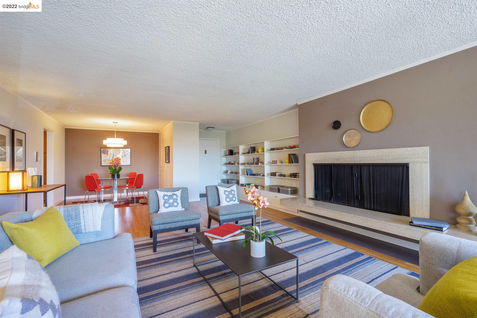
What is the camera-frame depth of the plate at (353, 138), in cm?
349.7
